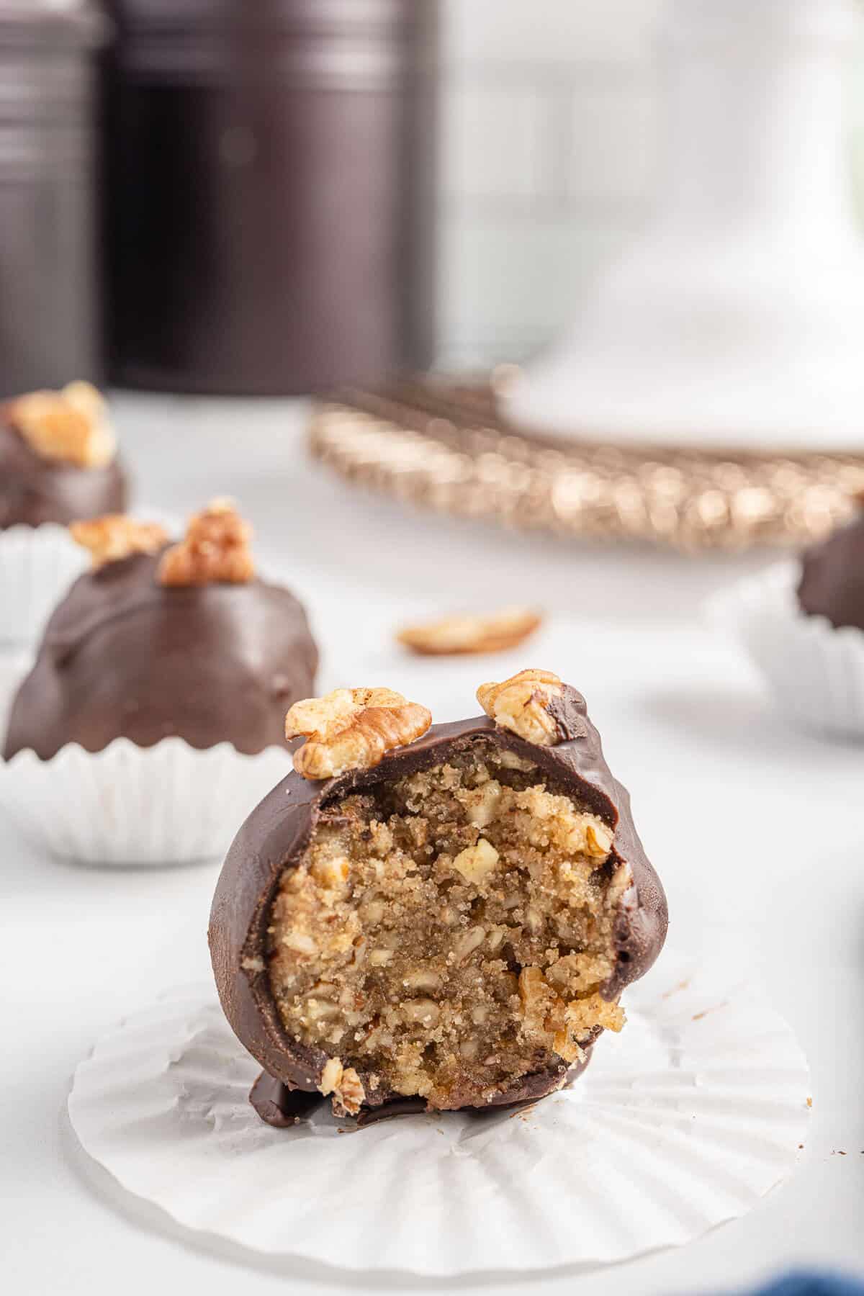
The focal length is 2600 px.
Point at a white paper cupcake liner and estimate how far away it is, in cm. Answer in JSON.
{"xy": [457, 1171], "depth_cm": 22.2}
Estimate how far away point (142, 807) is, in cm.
28.7
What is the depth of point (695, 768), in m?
0.32
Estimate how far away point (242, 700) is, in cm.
29.0
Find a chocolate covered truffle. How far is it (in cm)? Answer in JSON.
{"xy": [432, 903], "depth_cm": 23.2}
